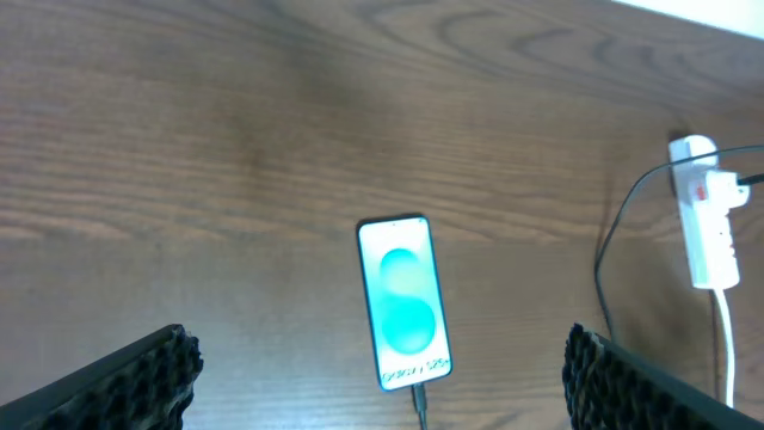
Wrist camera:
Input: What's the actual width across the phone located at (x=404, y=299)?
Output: Approximately 7.5 cm
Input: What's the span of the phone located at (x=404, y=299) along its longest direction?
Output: Approximately 15.9 cm
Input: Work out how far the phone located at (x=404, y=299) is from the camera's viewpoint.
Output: Approximately 37.3 cm
